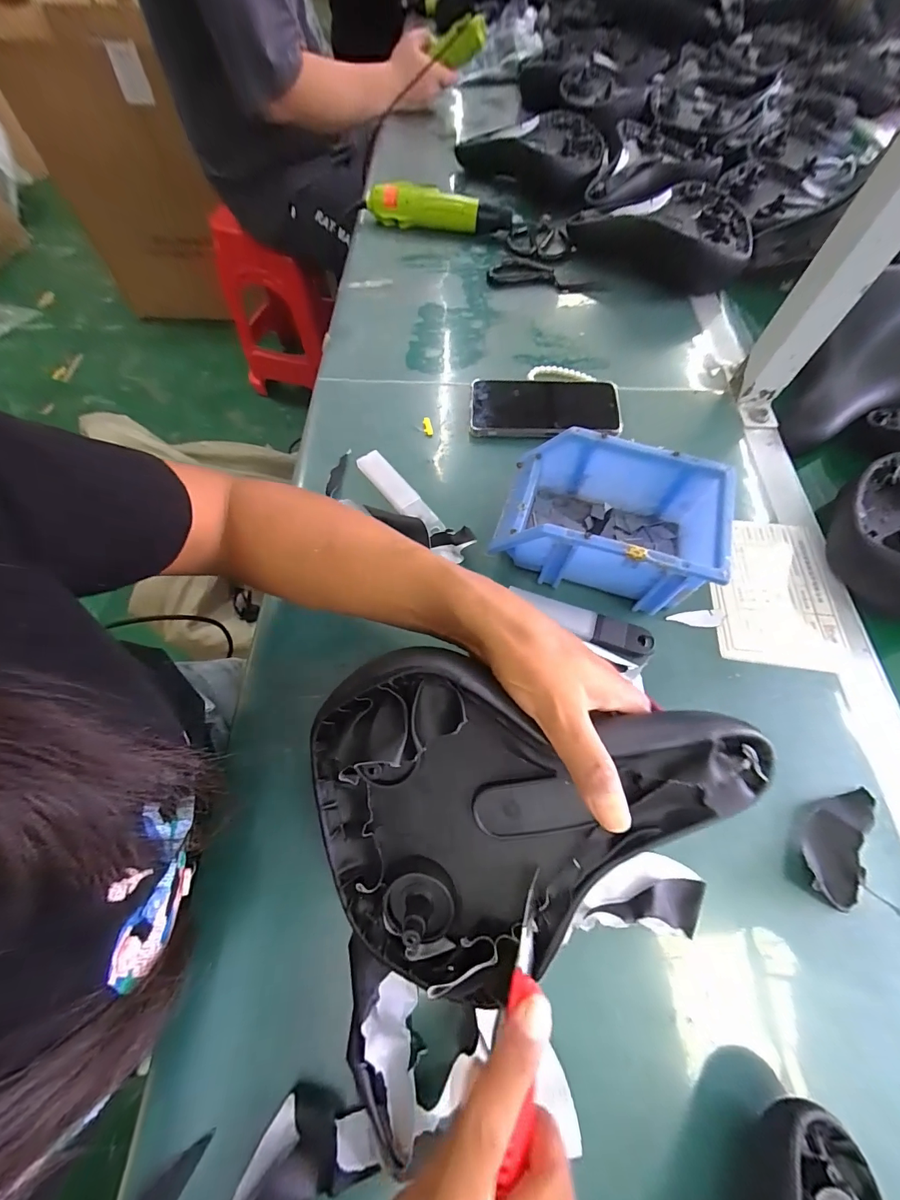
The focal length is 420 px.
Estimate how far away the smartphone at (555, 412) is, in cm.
46.8
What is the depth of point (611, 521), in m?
0.33
